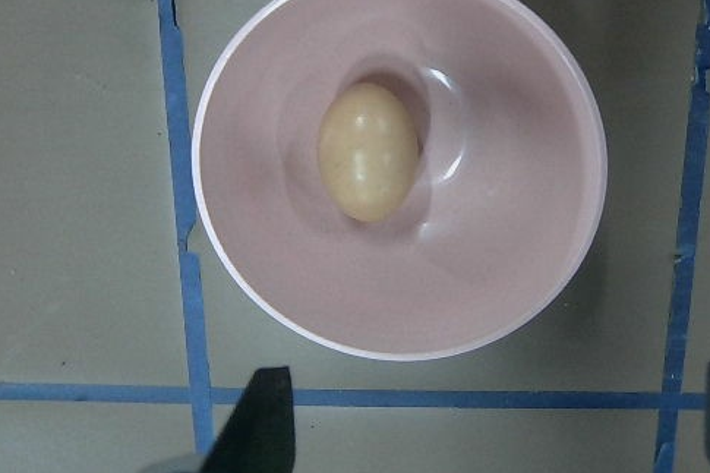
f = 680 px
How far is the egg in front of your fingers, counting only the gripper's forward direction? Use centimetres. Answer in JSON.
Answer: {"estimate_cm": 11.9}
Calculate the tool-frame translation, excluding approach, that aligns the gripper with the egg. Use centimetres. Answer in JSON. Count left and down as positive.
Answer: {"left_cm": 4.3, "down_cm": -4.4}
